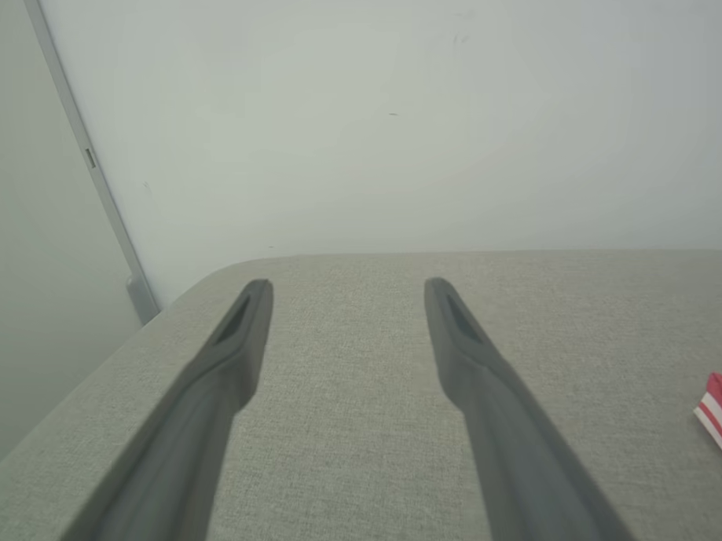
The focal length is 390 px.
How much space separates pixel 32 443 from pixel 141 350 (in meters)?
0.119

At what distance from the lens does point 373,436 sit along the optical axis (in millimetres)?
255

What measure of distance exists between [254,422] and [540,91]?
1.887 ft

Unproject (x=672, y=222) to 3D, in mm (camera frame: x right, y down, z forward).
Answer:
(499, -77, 594)

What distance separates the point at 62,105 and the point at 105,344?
490 mm

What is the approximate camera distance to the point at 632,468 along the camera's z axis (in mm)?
213

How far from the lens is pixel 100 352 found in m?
0.823

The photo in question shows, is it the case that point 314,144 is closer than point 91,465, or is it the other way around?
point 91,465

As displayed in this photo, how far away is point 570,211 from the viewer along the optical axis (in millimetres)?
620

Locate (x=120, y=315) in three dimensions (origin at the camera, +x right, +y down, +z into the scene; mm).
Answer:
(-547, 102, 873)

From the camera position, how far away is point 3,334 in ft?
2.062

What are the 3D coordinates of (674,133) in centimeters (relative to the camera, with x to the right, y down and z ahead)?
(45.9, -20.0, 53.8)

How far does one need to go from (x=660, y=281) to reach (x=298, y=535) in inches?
15.33

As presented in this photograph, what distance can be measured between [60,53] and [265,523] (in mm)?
885

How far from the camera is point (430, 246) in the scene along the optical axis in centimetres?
70.1

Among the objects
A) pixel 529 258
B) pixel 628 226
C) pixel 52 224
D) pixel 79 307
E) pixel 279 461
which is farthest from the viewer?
pixel 79 307

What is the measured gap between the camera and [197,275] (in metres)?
0.879

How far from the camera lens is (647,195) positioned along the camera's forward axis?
22.98 inches

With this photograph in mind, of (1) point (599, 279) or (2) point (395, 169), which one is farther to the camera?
(2) point (395, 169)

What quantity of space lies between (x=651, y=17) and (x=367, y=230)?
515 millimetres

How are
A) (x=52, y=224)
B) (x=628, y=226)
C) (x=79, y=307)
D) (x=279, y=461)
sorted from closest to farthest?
1. (x=279, y=461)
2. (x=628, y=226)
3. (x=52, y=224)
4. (x=79, y=307)

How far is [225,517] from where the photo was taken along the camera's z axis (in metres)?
0.224

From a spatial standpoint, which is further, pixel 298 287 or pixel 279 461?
pixel 298 287
